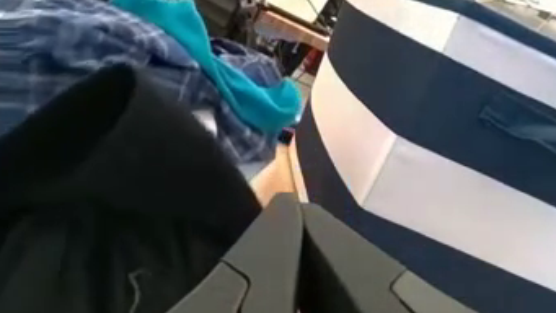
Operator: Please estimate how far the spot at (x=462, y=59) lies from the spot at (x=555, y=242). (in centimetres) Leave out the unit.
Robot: 17.9
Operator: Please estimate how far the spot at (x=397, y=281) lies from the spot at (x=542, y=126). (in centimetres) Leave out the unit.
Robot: 35.2
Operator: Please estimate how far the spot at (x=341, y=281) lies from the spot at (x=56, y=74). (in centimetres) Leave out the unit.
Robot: 24.2
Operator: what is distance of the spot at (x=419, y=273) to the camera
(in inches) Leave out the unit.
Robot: 17.2
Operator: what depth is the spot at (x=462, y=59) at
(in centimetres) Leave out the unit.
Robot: 36.0
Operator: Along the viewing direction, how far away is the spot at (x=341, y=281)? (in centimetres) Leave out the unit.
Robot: 7.5
